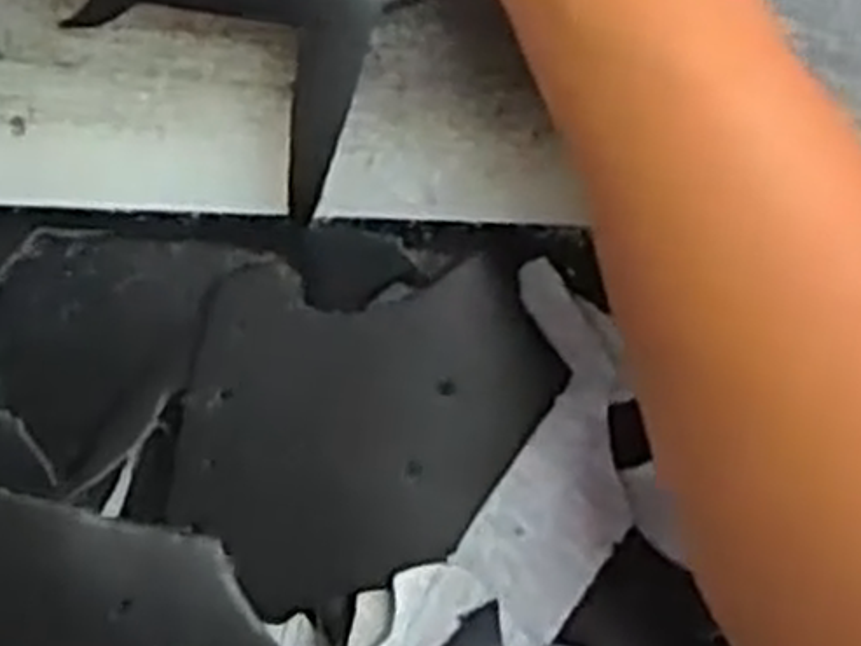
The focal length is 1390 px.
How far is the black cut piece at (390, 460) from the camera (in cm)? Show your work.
Opposite edges: (184, 394), (560, 391)
Actual size ≈ 11.1 cm
Size in the image = √((560 - 184)² + (394 - 391)²) = 376 px
Depth = focal length · actual size / size in the image = 1390 · 11.1 / 376 = 41.0 cm
